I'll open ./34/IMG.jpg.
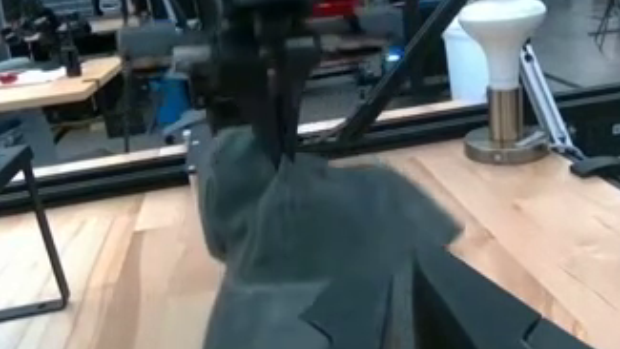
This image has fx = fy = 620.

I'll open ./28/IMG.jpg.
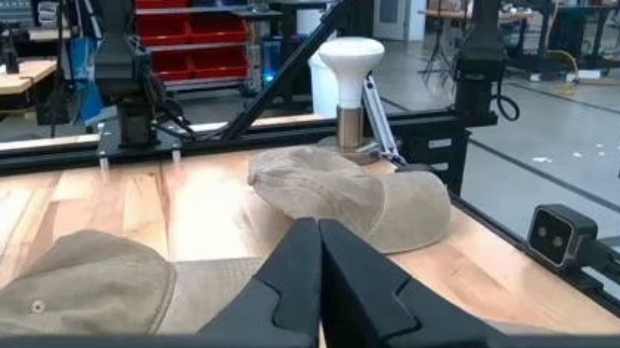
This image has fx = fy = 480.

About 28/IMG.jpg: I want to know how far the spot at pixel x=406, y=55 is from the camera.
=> Approximately 523.5cm.
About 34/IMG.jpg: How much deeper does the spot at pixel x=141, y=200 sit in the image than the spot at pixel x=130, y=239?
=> By about 9.7cm.
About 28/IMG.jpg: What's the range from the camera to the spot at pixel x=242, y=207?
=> 58.1cm from the camera.
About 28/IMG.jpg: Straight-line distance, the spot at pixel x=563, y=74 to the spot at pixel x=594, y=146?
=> Roughly 158.1cm.
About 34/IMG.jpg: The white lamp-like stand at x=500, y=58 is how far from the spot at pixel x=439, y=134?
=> approx 15.7cm
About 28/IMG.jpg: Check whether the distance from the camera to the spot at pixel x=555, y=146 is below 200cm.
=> Nope.
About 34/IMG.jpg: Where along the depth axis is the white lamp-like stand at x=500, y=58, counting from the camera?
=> Somewhere near 66.2cm.
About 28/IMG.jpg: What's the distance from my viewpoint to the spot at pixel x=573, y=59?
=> It's about 474.7cm away.
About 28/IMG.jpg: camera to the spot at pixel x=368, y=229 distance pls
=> The depth is 46.0cm.
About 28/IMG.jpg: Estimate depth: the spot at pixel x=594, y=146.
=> It's roughly 349.5cm from the lens.
